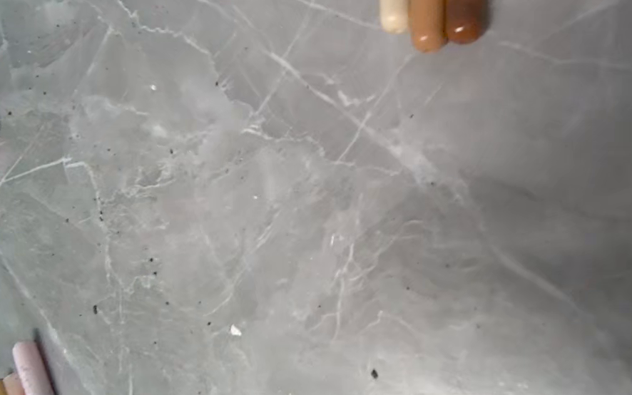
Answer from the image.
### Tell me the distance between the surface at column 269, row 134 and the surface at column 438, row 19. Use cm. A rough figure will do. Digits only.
8

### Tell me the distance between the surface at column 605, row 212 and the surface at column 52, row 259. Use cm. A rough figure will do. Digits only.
29

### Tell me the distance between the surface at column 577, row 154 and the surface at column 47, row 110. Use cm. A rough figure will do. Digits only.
28

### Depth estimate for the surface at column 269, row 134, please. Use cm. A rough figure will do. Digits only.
18

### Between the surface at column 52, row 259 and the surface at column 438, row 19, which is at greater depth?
surface at column 52, row 259

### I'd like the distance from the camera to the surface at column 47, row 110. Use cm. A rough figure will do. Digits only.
29

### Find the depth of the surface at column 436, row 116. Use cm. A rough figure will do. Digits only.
14

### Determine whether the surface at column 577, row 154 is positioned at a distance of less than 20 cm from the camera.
Yes.

